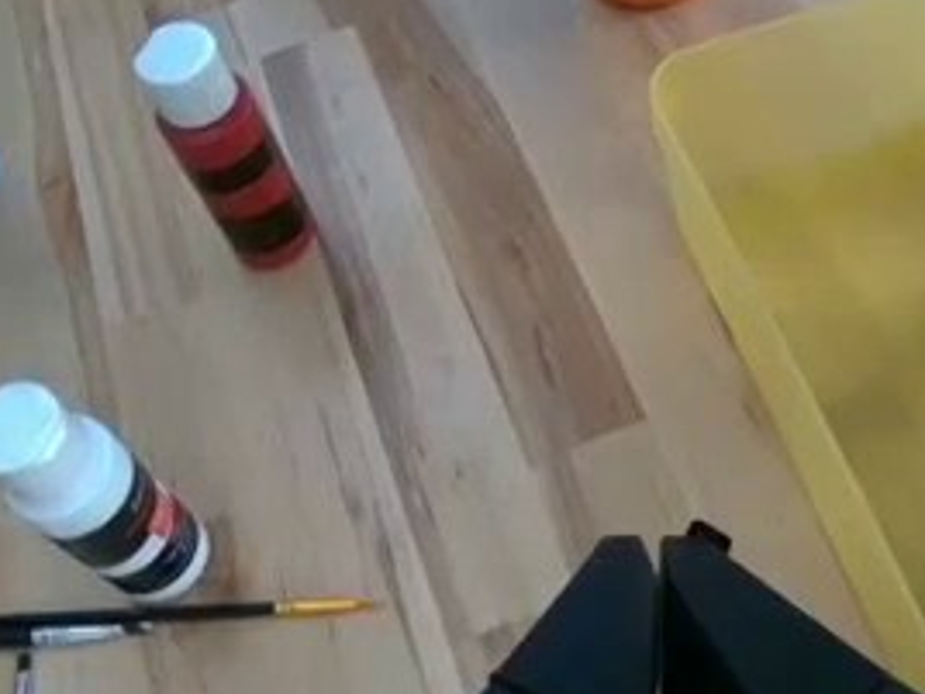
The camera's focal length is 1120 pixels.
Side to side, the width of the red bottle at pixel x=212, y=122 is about 3 cm.
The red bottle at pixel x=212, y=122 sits 37 cm from the camera.
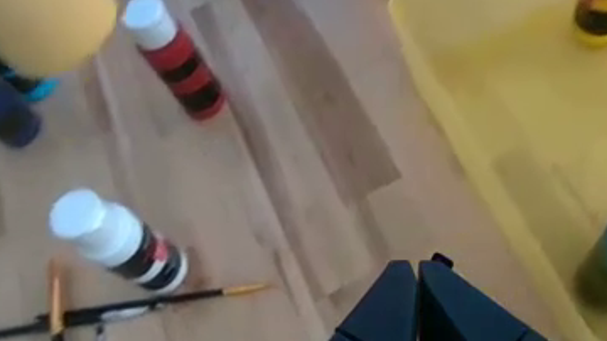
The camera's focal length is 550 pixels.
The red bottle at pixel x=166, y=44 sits 34 cm from the camera.
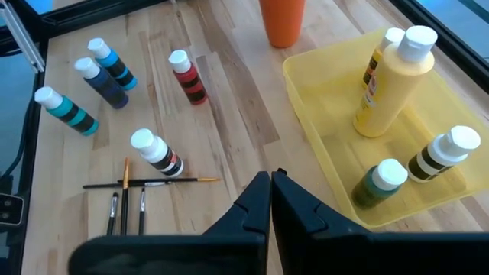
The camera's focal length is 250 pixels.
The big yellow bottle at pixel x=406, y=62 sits 25 cm from the camera.
